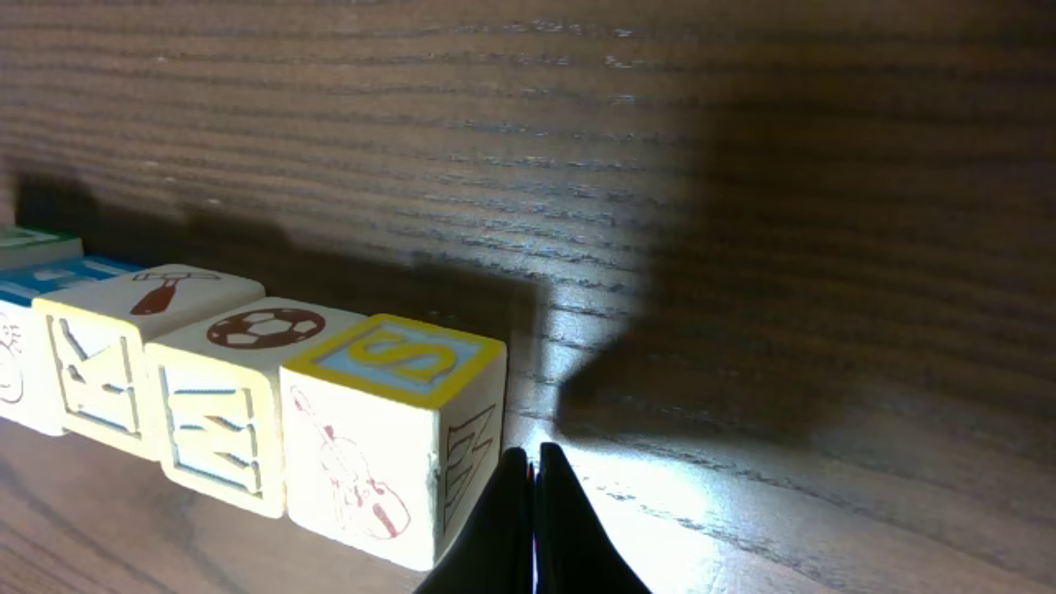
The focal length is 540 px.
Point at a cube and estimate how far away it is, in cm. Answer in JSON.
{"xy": [393, 388], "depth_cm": 8.1}
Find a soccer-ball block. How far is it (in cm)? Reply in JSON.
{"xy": [215, 362], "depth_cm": 8.9}
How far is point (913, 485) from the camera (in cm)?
8.6
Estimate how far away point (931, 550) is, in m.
0.087
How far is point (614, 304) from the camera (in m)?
0.095
